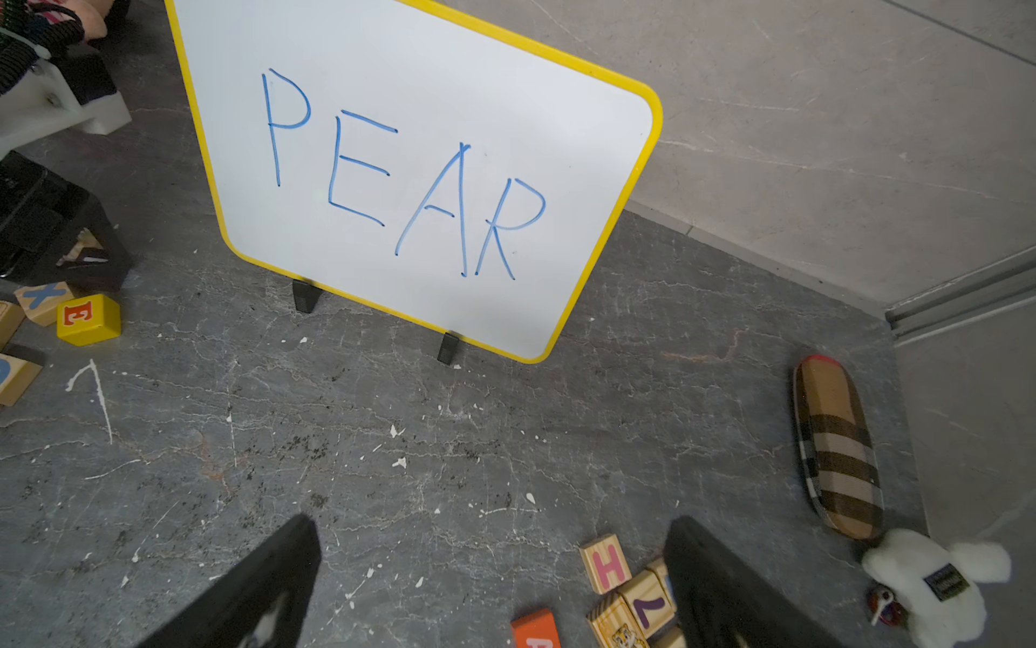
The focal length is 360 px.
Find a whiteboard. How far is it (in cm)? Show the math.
Location: (426, 158)
Opposite edges: (184, 74), (610, 231)
Size in the image = √((610 − 184)² + (231 − 74)²) = 454 px
Actual size ≈ 29.7 cm
Depth = focal length × actual size / size in the image = 360 × 29.7 / 454 = 23.6 cm
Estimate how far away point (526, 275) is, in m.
0.277
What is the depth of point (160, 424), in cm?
27.7
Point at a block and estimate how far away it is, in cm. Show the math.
Location: (602, 554)
Opposite edges: (587, 571), (624, 556)
Size in the image = √((624 − 587)² + (571 − 556)²) = 40 px
Actual size ≈ 3.2 cm
Depth = focal length × actual size / size in the image = 360 × 3.2 / 40 = 28.8 cm
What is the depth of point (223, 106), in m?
0.245
